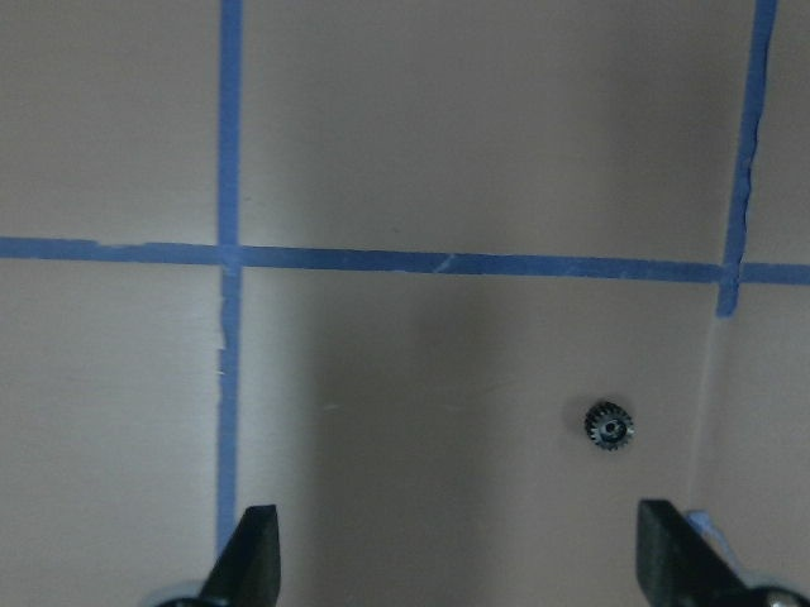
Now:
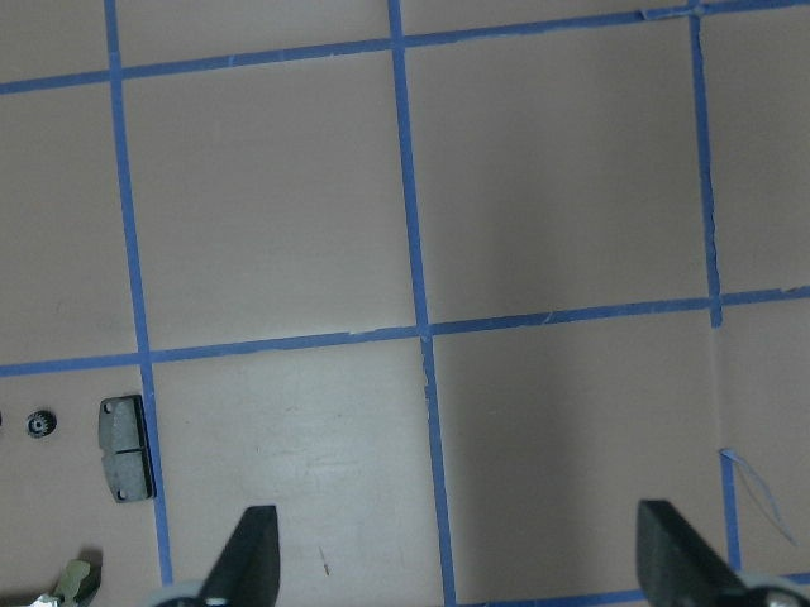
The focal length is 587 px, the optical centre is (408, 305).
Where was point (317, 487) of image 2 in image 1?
[28, 491]
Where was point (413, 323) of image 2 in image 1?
[211, 241]
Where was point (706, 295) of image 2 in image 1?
[719, 261]
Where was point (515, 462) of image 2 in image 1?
[360, 491]
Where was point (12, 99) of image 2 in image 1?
out of view
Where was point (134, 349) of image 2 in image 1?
out of view
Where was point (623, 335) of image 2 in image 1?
[568, 310]
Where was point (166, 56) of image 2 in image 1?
out of view
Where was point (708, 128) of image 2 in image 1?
out of view
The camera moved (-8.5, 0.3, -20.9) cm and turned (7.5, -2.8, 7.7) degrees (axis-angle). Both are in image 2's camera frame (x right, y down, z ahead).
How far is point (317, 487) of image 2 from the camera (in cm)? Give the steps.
Match in image 1: (28, 491)
Lens distortion: small
Without the rotation = (28, 491) rotated by (-7.5, 2.8, -7.7) degrees = (81, 622)
Shift in x = 81 - 317 = -236 px
Pixels from centre = 81 - 408 = -327 px
Depth = (focal length * move right - pixels from centre * move ahead) / shift = (587 * (-8.5) - (-327) * (-20.9)) / (-236) = (-4989.5 - 6834.3) / (-236) = -11823.8 / (-236) = 50.1 cm
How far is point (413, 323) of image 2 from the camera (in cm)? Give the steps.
Match in image 1: (211, 241)
Lens distortion: small
Without the rotation = (211, 241) rotated by (-7.5, 2.8, -7.7) degrees = (241, 343)
Shift in x = 241 - 413 = -172 px
Pixels from centre = 241 - 408 = -167 px
Depth = (focal length * move right - pixels from centre * move ahead) / shift = (587 * (-8.5) - (-167) * (-20.9)) / (-172) = (-4989.5 - 3490.3) / (-172) = -8479.8 / (-172) = 49.3 cm
